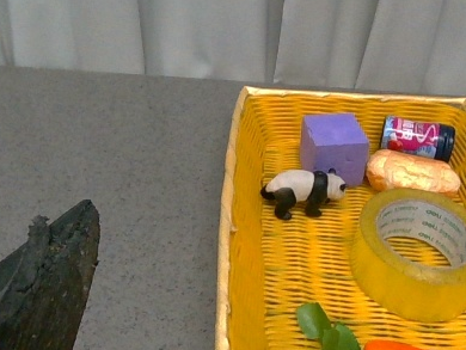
<question>From the camera's view, compared with the golden bread roll, is the yellow basket at [277, 265] right or left?</question>
<answer>Left</answer>
<question>Say right or left: where is the tape relative to the gripper jaws in the photo?</question>
<answer>Right</answer>
<question>Ignoring left and right, is the tape up or down from the golden bread roll in the picture?</question>
<answer>Down</answer>
<question>Hey, if I want the gripper to line up with the yellow basket at [277, 265], should it head down or up in the picture?</question>
<answer>Down</answer>
